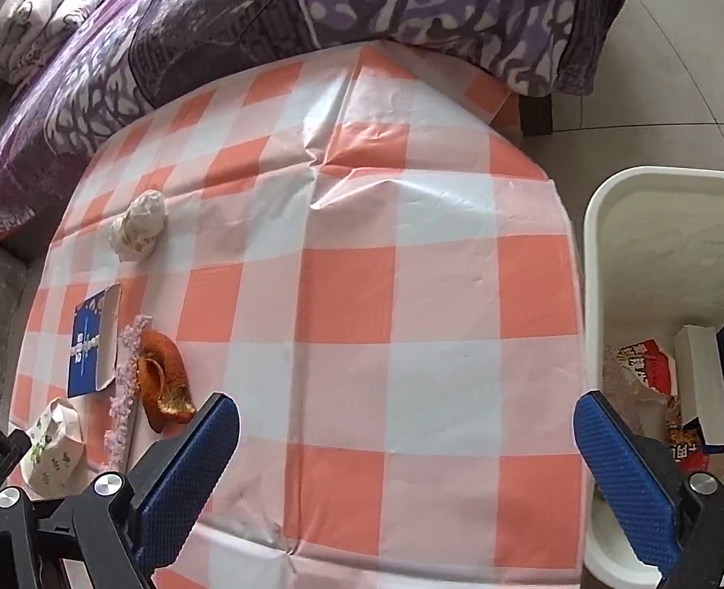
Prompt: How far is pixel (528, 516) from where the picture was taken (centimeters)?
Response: 15.7cm.

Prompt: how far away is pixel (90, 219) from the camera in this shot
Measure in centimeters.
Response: 39.9cm.

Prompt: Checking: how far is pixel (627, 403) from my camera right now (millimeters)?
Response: 321mm.

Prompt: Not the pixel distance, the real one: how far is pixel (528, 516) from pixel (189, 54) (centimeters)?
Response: 53.7cm.

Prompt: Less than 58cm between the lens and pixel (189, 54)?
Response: Yep.

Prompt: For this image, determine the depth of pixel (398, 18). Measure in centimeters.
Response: 33.3cm.

